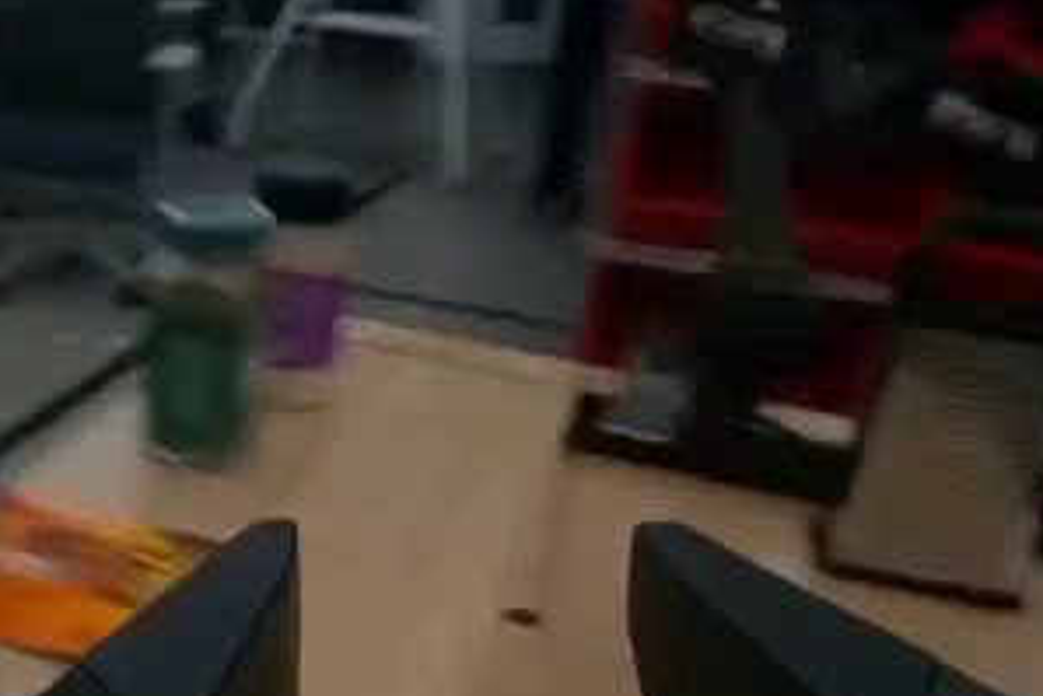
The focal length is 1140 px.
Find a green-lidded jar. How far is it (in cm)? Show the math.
Pixel: (215, 229)
Edge pixels: (198, 466), (214, 198)
Apparent size = sqrt((214 - 198)**2 + (466 - 198)**2) = 268 px
Real size ~ 11.1 cm
Depth = focal length * real size / apparent size = 1140 * 11.1 / 268 = 47.2 cm
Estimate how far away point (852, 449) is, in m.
0.742
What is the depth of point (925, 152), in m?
0.540
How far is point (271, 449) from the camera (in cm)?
50.5
